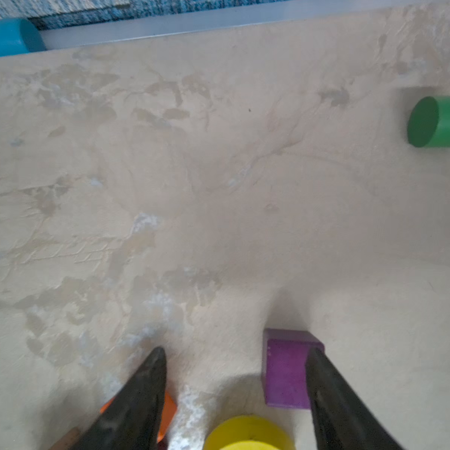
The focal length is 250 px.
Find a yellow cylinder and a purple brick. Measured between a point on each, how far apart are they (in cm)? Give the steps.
Yellow cylinder: pixel (245, 432), depth ≈ 13.2 cm
Purple brick: pixel (287, 344), depth ≈ 13.0 cm
Difference in the image plane ≈ 4.9 cm
Depth difference = 13.2 − 13.0 = 0.2 cm
Distance = √(difference in the image plane² + depth difference²) = √(4.9² + 0.2²) = 4.9 cm
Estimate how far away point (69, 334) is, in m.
0.162
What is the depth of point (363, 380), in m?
0.152
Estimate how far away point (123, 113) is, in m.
0.190
